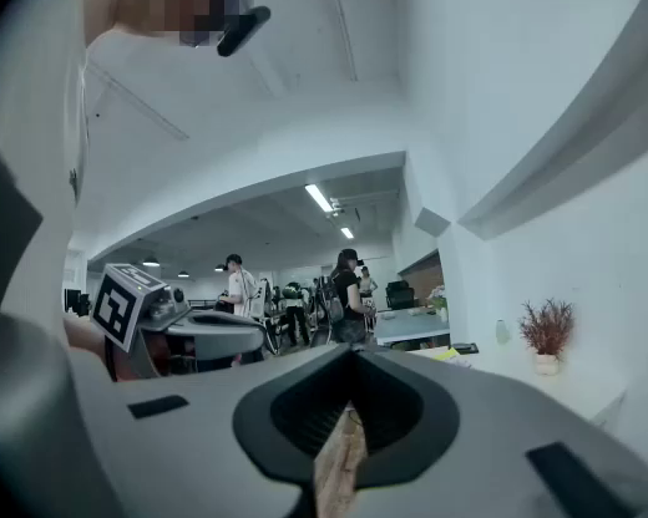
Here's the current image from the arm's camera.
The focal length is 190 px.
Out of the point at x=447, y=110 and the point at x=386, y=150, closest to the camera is the point at x=447, y=110.
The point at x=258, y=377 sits 0.061 meters from the camera.
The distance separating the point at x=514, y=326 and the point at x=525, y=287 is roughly 0.247 meters.
